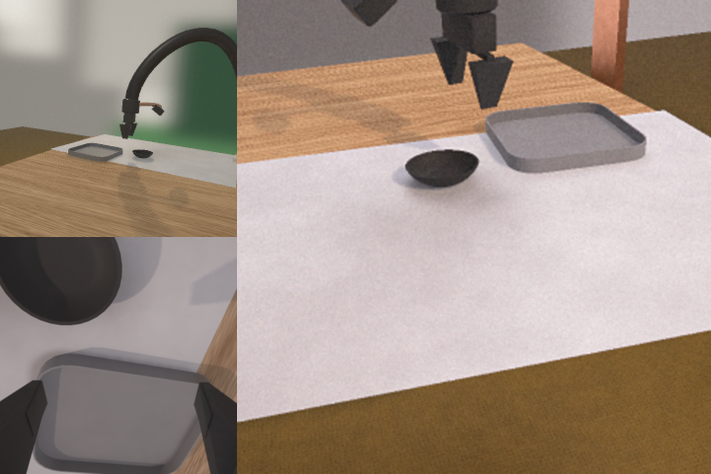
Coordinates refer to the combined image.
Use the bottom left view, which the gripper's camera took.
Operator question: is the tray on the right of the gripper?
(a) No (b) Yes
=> (a) No
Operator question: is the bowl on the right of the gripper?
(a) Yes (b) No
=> (b) No
